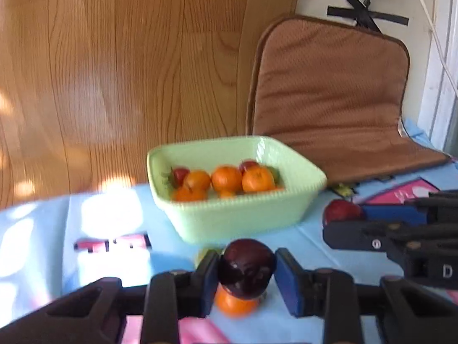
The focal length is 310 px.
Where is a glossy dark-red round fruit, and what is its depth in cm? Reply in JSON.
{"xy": [247, 264], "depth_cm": 14.1}
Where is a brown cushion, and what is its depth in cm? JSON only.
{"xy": [328, 84], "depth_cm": 50.5}
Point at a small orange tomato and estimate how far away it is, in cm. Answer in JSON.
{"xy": [240, 308], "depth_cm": 21.2}
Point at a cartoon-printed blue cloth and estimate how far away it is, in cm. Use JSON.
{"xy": [21, 258], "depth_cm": 24.4}
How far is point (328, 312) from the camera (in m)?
0.078
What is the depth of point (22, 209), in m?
0.317
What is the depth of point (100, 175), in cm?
40.8
